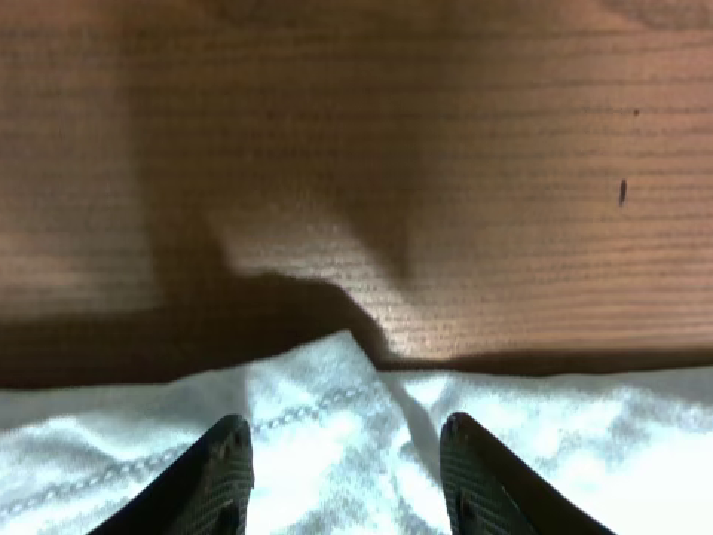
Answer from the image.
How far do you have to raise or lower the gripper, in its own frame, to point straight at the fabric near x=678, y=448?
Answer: Down 2.8 cm
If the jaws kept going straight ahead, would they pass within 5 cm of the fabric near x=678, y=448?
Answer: No
